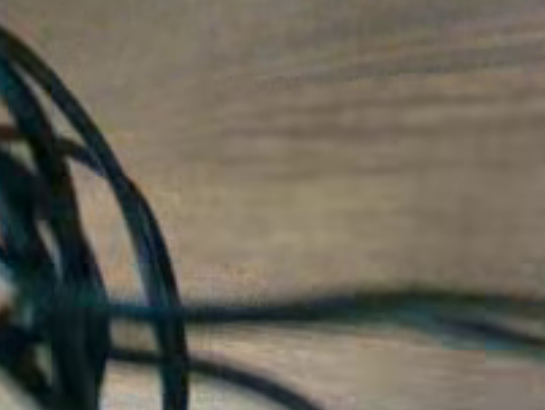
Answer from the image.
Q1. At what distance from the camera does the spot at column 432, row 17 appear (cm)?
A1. That's 32.7 cm.

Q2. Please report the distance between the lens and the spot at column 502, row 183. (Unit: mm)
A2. I'd say 297 mm.

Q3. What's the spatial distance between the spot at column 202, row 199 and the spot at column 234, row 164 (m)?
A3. 0.021 m or so.

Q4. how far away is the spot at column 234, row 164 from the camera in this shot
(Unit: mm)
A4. It's about 369 mm away.

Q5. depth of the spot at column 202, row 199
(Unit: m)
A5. Approximately 0.375 m.

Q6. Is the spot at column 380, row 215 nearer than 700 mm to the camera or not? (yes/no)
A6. Yes

